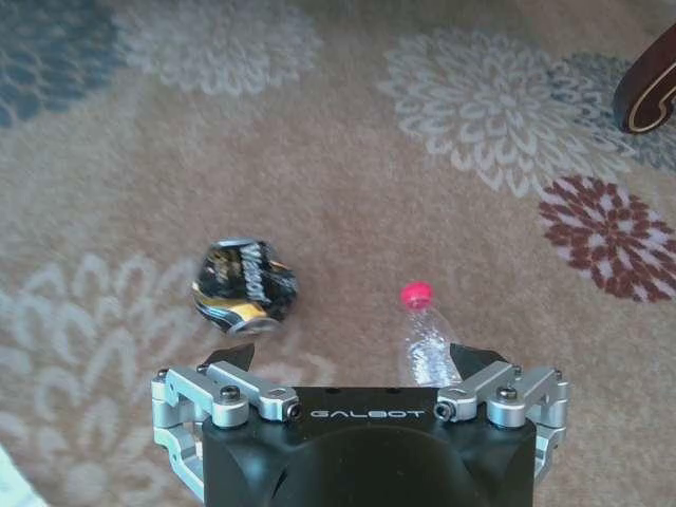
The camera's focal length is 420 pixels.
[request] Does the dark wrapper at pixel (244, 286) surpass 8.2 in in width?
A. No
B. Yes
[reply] A
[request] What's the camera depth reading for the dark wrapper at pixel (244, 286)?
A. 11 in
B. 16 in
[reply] B
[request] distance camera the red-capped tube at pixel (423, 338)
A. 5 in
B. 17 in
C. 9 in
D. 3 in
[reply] B
